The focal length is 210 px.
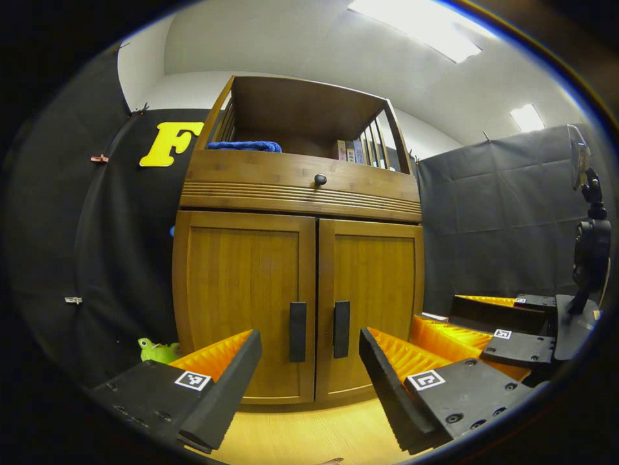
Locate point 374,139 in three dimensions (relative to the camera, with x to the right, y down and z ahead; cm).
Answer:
(28.0, -45.5, 77.2)

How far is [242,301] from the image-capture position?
35.3cm

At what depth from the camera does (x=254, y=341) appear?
0.131 metres

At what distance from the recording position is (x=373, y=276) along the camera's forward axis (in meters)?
0.432

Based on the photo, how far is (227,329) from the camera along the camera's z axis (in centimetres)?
33.4

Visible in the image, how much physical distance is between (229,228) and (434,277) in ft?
4.266

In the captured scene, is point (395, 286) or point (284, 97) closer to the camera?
point (395, 286)

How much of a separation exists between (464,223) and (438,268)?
14.77 inches

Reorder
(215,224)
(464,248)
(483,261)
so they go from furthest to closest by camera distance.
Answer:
(464,248), (483,261), (215,224)

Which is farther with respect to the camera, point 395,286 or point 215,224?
point 395,286

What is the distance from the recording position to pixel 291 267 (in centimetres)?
39.0

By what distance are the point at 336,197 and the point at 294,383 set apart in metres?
0.488

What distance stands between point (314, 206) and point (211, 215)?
0.206 m

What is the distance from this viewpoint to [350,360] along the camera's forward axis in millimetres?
384

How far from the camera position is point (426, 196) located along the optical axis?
131.3cm

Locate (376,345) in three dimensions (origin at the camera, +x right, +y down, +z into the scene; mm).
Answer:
(44, 84, 111)

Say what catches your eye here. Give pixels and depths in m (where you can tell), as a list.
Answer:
- green toy [156,351]: 0.355 m
- wooden shoe cabinet [298,194]: 0.415 m
- blue cloth [243,146]
- round knob [320,179]: 0.413 m

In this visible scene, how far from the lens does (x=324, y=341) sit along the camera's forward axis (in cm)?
37.7
